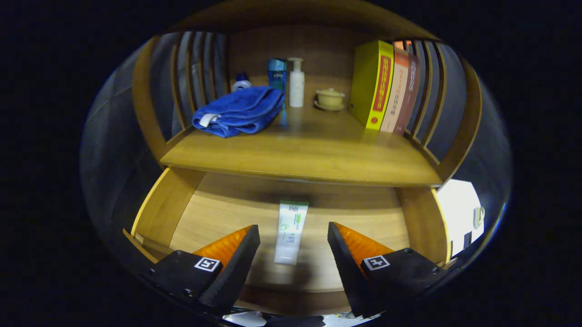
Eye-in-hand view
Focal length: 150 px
Depth of the countertop at (299, 156) from the viewer?
A. 23 cm B. 45 cm
A
Next, the distance between the folded blue towel at (238, 111) and the small bottle at (241, 83).
A. 12 cm B. 25 cm
B
Straight-line distance, the spot at pixel (284, 245) to the white tube at (291, 231)?
A. 6 cm B. 3 cm C. 2 cm D. 10 cm
B
How far is the spot at pixel (312, 195) located from the white pump bottle at (297, 83)?
A. 81 cm B. 9 cm C. 40 cm D. 19 cm
C
closer one? the folded blue towel at (238, 111) / the white pump bottle at (297, 83)
A. the white pump bottle B. the folded blue towel
B
Looking at this photo, what's the depth of the drawer at (190, 214)?
A. 26 cm B. 48 cm
A
Is the lidded yellowish cup at (330, 98) or is the white tube at (291, 231) the farther one from the camera?
A. the white tube B. the lidded yellowish cup
B
